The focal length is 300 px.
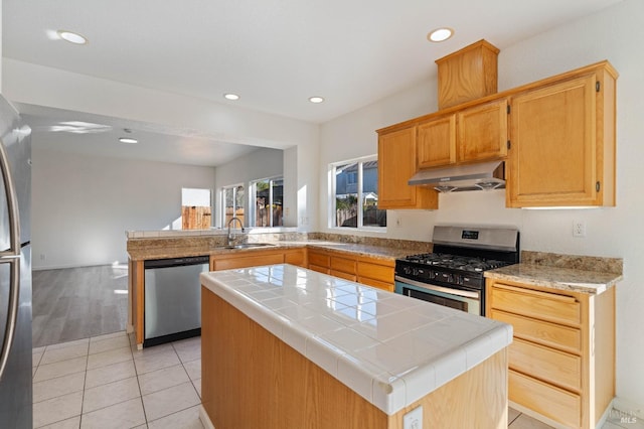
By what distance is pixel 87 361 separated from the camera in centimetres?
267

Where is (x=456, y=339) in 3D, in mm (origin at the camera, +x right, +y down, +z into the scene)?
(386, 360, 867)

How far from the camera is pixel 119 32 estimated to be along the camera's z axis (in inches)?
89.7

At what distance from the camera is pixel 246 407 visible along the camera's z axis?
4.25 feet

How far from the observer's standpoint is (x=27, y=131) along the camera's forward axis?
1.45m

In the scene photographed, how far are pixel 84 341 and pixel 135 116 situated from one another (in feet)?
7.73

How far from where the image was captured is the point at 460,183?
246cm

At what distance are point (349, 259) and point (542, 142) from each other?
196 cm

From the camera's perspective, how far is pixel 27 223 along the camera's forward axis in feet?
4.50

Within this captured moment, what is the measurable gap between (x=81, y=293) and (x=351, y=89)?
5.07m

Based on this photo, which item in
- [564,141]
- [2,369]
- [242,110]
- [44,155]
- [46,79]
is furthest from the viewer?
[44,155]

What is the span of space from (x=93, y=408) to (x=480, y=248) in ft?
10.3

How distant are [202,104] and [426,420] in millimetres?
3757

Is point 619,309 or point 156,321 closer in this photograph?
point 619,309

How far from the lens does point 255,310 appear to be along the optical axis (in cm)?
117

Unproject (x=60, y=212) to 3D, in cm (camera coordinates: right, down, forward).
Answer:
(-591, -3, 683)

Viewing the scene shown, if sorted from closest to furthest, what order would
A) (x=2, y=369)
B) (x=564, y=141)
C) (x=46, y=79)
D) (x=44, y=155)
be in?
(x=2, y=369), (x=564, y=141), (x=46, y=79), (x=44, y=155)

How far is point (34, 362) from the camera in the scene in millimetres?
2631

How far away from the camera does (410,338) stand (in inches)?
34.5

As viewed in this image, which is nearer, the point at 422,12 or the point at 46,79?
the point at 422,12

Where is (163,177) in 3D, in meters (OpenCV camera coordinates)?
(-4.21, -0.98, 8.02)

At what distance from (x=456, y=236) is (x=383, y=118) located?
5.40 feet

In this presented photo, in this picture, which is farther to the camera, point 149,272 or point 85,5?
point 149,272
